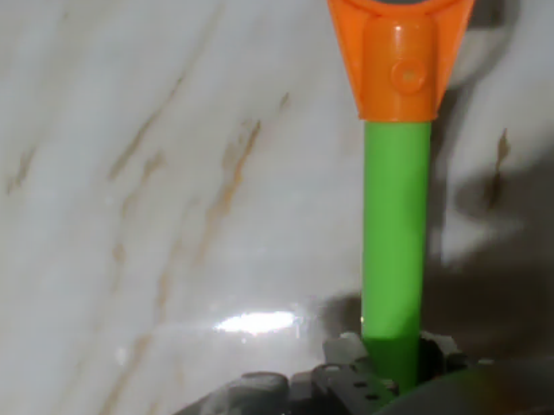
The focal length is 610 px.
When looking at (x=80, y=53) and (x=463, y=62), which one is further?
(x=80, y=53)

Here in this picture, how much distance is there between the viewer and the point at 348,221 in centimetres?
33.4

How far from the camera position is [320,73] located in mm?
345

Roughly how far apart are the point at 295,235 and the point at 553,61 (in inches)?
6.61

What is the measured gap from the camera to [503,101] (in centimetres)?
33.2

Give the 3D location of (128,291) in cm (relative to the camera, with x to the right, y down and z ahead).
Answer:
(-8.4, 4.7, 34.4)

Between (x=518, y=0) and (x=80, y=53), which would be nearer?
(x=518, y=0)

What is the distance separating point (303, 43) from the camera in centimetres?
34.8

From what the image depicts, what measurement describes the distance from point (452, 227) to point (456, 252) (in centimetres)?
1.4

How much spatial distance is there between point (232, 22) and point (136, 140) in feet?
0.29

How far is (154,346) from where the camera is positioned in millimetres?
338

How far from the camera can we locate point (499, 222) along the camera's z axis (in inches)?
12.80

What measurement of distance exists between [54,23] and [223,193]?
0.478 ft

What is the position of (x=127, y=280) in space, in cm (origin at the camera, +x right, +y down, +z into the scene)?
(-8.4, 4.2, 34.5)

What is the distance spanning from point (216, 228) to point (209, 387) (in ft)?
0.29

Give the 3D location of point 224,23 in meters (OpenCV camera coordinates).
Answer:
(-0.030, -0.106, 0.355)

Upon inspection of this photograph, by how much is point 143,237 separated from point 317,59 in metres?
0.14

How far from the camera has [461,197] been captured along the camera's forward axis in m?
0.33

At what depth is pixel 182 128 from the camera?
1.153 feet

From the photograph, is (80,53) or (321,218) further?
(80,53)

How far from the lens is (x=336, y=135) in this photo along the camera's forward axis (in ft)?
1.12
